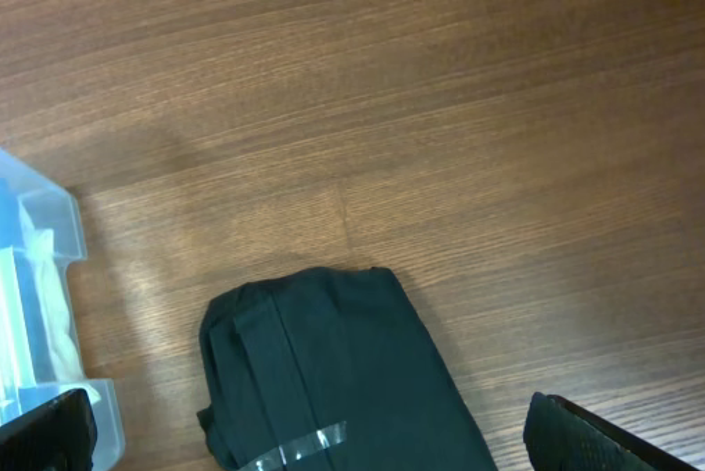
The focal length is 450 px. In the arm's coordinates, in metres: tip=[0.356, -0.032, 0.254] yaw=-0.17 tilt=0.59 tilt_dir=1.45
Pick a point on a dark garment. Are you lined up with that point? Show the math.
Dark garment: pixel (319, 353)
Where the gripper would land: (333, 348)
Error right in the image ≈ -0.010 m
Error up in the image ≈ -0.004 m
Image right, in the arm's axes = (cos(yaw), sin(yaw)) = (cos(-0.17), sin(-0.17)) = (0.986, -0.169)
Image up, in the arm's axes = (-sin(yaw), cos(yaw)) = (0.169, 0.986)
Move = error right · image right + error up · image up = -0.010 · (0.986, -0.169) + (-0.004) · (0.169, 0.986) = (-0.011, -0.002) m
Target = tip + move = (0.356, -0.032) + (-0.011, -0.002) = (0.345, -0.034) m
Distance to move = √((-0.011)² + (-0.002)²) = 0.011 m
Lined up (within 0.02 m)? 0.011 < 0.02, so yes
